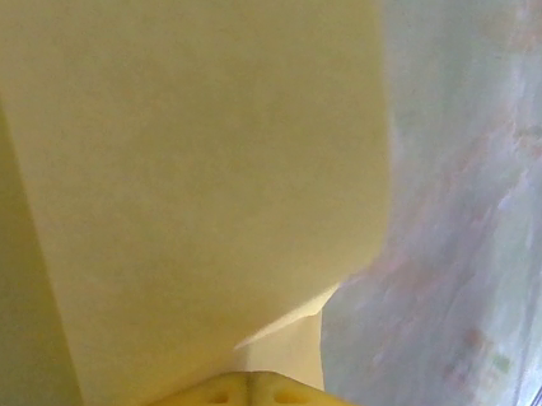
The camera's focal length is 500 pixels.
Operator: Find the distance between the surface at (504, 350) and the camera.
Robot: 30.0 cm
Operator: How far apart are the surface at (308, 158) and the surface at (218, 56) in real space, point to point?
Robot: 2.8 cm
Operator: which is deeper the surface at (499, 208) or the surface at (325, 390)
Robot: The surface at (499, 208)
